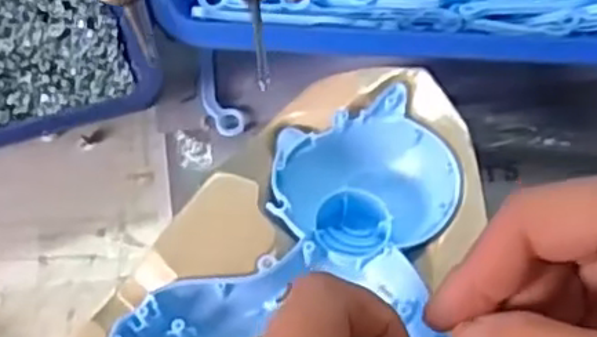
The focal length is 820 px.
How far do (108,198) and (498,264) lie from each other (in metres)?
0.207

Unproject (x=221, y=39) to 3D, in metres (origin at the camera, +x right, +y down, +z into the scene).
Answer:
(-0.034, -0.056, 0.359)

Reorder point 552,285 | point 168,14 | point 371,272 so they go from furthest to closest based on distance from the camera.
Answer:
point 168,14, point 371,272, point 552,285

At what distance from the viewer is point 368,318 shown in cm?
21.8

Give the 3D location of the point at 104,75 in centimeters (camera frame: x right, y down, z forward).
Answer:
(-8.6, -4.1, 36.2)

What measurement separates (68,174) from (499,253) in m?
0.225

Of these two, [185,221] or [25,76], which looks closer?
[185,221]

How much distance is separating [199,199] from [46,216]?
0.091 meters

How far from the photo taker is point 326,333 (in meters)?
0.208

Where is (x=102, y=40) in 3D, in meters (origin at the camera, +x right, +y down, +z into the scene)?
(-0.087, -0.057, 0.365)

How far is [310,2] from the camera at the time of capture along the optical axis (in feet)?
1.181

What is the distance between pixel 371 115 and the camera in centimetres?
33.8

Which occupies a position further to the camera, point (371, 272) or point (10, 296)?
point (10, 296)

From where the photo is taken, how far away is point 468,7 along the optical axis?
36.6 cm

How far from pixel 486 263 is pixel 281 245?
10.7cm

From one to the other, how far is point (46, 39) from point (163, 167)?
0.078 meters

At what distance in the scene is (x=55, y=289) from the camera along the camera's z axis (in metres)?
0.354

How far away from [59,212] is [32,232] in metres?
0.015

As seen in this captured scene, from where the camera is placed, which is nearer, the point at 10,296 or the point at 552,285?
the point at 552,285

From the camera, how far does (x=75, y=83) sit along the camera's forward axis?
363 mm

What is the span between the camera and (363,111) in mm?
339

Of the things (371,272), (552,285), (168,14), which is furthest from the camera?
(168,14)

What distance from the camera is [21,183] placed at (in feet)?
1.228
